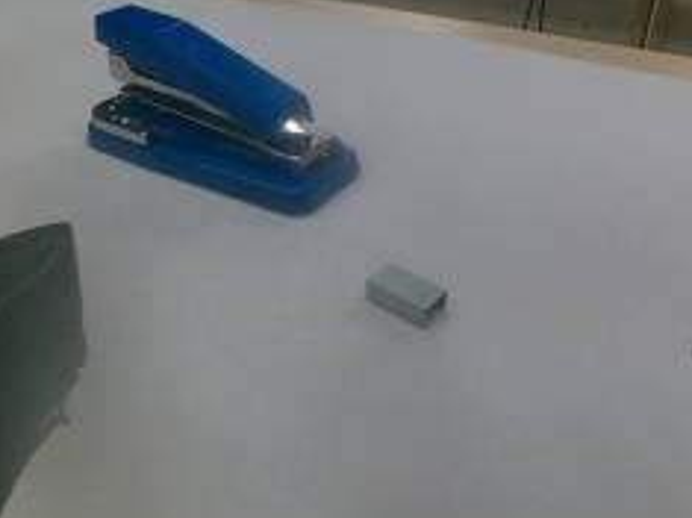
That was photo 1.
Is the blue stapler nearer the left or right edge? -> left
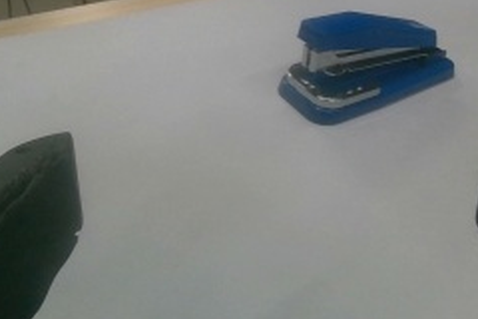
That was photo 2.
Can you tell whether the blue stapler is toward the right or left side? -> right
